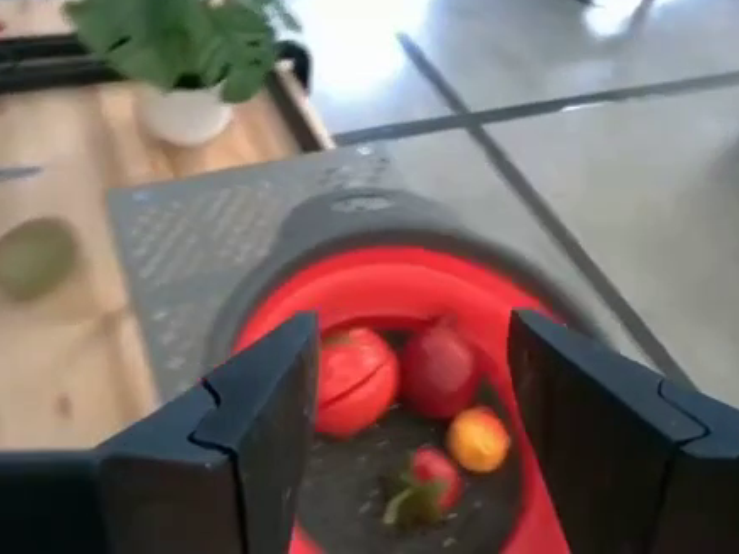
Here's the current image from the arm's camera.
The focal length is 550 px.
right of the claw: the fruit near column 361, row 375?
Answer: No.
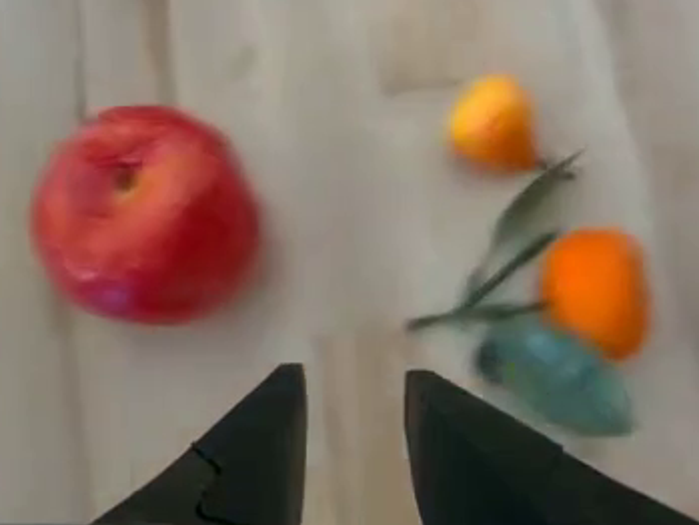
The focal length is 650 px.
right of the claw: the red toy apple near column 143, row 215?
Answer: No.
